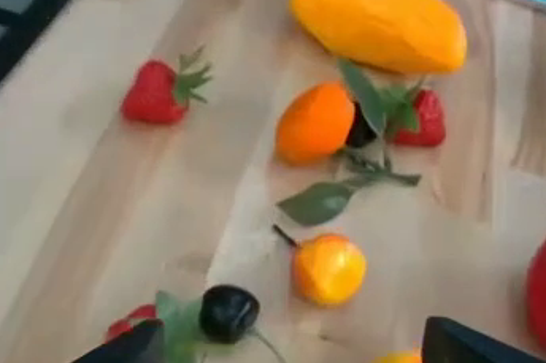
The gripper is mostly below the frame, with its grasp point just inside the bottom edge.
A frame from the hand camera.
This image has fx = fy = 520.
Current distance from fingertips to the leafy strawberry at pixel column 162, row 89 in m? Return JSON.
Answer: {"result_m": 0.190}
